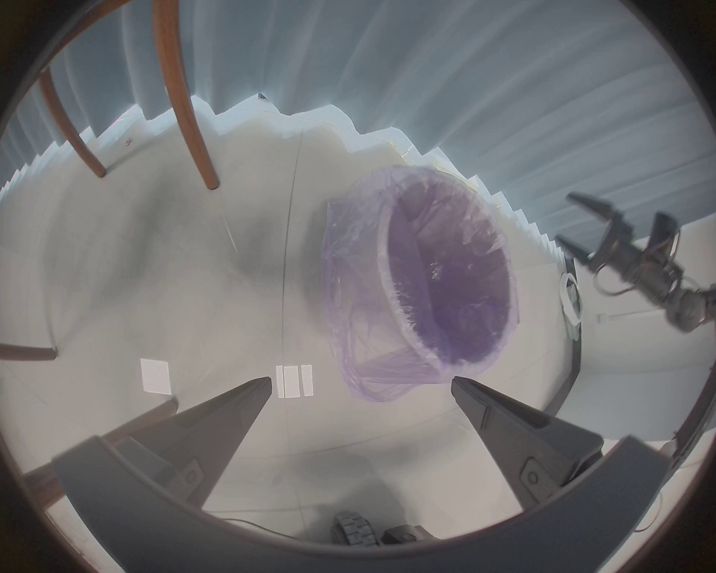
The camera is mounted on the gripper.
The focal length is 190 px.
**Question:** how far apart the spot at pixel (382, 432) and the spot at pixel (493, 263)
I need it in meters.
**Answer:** Best guess: 0.393 m.

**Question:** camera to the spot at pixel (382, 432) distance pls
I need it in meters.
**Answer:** 0.357 m, roughly.

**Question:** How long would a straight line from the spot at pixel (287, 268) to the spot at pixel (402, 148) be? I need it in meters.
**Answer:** About 0.516 m, straight-line.

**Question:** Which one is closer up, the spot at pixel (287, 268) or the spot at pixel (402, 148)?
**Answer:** The spot at pixel (287, 268), it seems.

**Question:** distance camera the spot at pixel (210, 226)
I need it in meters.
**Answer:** 0.293 m.

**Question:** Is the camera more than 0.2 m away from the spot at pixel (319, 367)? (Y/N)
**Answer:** Y

